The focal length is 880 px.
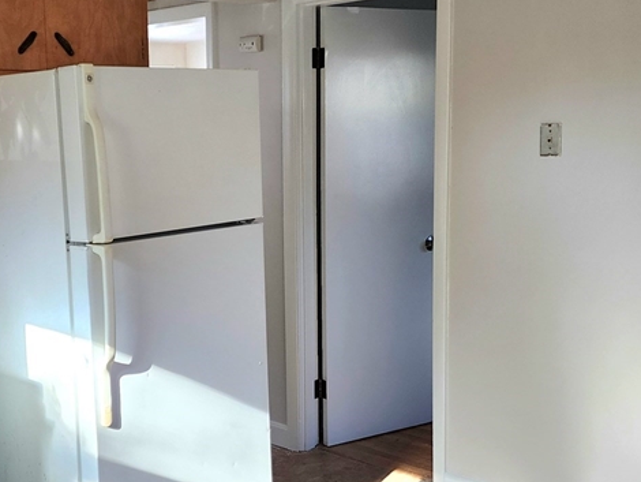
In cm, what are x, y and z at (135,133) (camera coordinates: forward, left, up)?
(231, 49, 29)

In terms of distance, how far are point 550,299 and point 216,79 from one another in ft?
4.67

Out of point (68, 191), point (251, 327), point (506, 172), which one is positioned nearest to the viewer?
point (68, 191)

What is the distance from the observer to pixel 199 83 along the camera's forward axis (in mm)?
2465

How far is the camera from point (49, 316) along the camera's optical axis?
92.8 inches

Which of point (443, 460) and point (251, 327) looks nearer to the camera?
point (251, 327)

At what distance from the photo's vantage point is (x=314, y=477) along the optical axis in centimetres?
375

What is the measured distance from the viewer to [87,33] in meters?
2.77

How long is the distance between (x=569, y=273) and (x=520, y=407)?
0.54 m

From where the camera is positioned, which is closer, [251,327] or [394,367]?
[251,327]

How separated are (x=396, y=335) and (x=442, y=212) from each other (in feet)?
3.46

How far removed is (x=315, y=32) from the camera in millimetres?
3787

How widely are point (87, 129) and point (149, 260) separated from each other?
15.8 inches

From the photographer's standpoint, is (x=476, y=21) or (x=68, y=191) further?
(x=476, y=21)

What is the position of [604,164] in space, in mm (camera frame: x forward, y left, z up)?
(2996, -906, 245)

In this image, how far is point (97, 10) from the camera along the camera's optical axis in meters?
2.78

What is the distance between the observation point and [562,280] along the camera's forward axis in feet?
10.3

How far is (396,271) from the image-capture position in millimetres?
4246

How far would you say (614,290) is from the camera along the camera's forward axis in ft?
9.91

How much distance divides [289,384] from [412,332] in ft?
2.34

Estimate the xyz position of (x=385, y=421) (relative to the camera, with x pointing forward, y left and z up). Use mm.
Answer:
(4311, -302, -867)

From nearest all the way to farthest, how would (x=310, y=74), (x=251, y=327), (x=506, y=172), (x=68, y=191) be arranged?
(x=68, y=191) → (x=251, y=327) → (x=506, y=172) → (x=310, y=74)

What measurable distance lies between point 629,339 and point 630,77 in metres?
0.84
